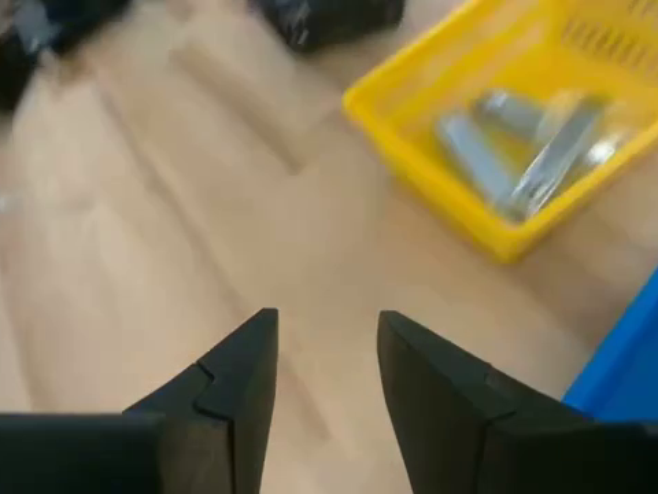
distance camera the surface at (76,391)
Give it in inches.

Somewhere near 9.7 inches.

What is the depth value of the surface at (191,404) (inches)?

Close to 2.3 inches.

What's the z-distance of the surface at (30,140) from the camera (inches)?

It's about 15.0 inches away.

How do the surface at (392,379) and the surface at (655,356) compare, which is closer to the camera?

That would be the surface at (392,379).

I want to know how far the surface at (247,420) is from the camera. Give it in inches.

2.7 inches or so.

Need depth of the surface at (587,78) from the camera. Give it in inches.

Approximately 10.1 inches.

